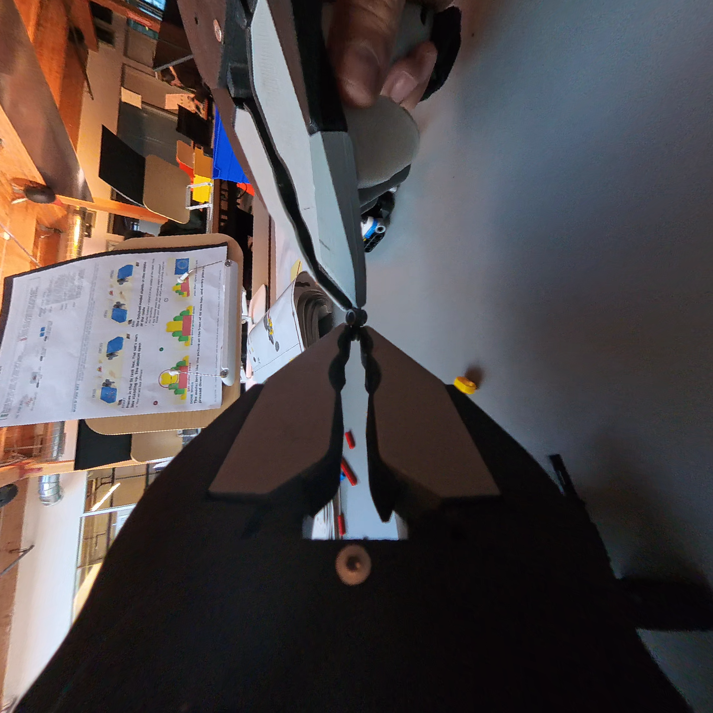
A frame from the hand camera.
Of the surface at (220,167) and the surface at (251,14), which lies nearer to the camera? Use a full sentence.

Of the two, the surface at (220,167) and the surface at (251,14), the one nearest the camera is the surface at (251,14).

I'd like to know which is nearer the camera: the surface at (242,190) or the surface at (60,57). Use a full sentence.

Between the surface at (242,190) and the surface at (60,57), the one that comes first in depth is the surface at (242,190).

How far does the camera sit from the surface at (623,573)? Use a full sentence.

The range from the camera to the surface at (623,573) is 99mm.

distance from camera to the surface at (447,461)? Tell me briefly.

The surface at (447,461) appears at a camera distance of 72mm.

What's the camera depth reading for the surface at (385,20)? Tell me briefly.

From the lens, the surface at (385,20) is about 102mm away.

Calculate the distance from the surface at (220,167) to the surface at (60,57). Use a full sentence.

The distance separating the surface at (220,167) and the surface at (60,57) is roughly 7664mm.

